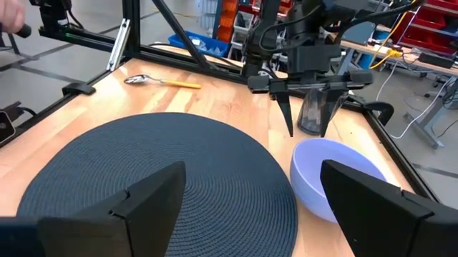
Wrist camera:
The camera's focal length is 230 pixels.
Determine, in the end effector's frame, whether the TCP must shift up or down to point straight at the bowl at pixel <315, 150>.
Move the gripper down.
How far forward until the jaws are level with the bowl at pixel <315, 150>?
About 10.7 in along the axis.
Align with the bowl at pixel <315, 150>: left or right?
From what I can see, right.
